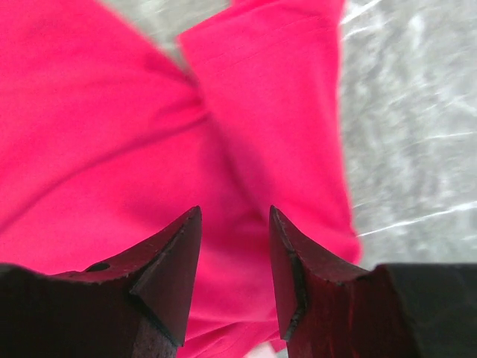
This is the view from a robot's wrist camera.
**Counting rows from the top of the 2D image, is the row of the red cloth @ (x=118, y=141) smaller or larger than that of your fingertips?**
smaller

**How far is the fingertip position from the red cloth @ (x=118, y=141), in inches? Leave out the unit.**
2.8

